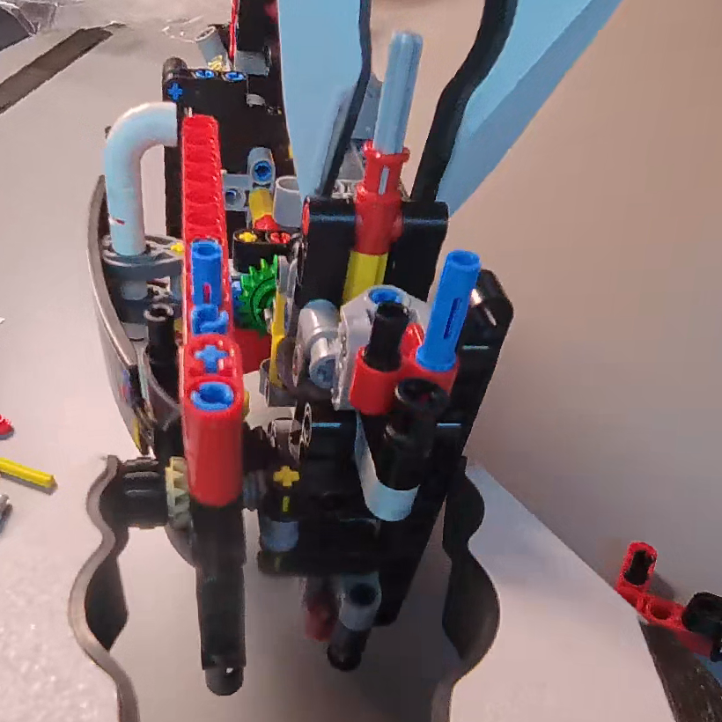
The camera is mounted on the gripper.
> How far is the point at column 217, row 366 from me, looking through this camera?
9.0 centimeters
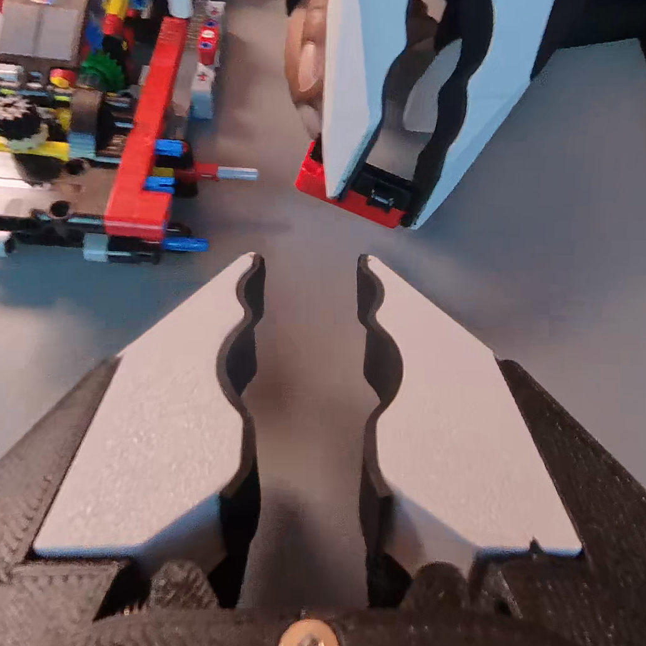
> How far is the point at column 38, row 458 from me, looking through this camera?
7.4 centimeters
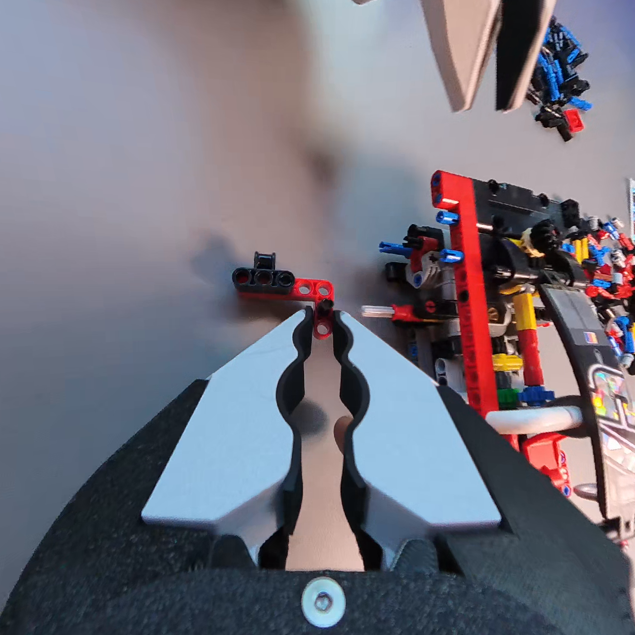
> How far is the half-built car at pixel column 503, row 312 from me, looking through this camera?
15.3 centimeters
